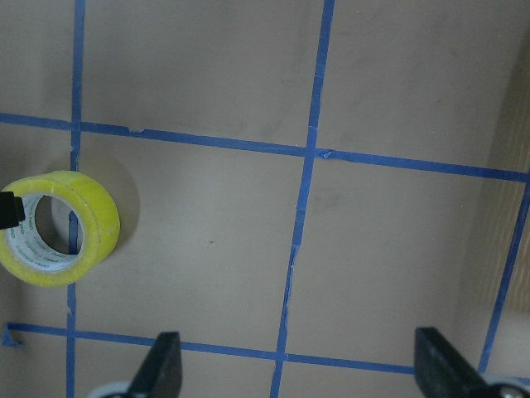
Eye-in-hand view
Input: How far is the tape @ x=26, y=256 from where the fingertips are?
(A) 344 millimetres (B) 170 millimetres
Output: (A)
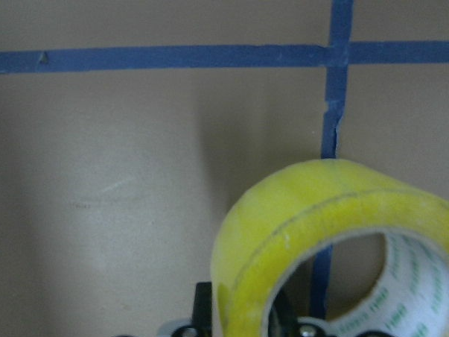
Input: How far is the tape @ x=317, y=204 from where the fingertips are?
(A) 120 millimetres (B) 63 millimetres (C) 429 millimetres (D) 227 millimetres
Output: (B)
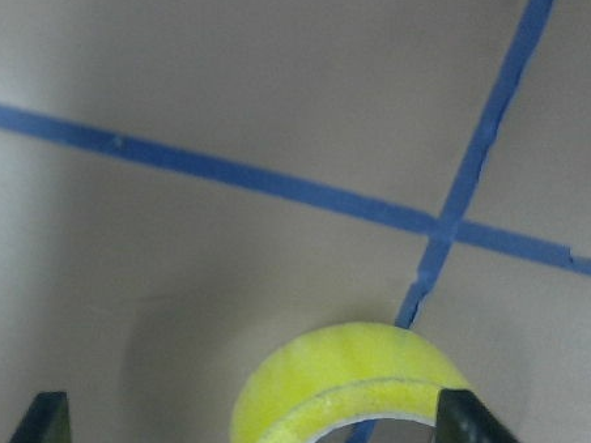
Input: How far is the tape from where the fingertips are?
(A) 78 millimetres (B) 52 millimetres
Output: (A)
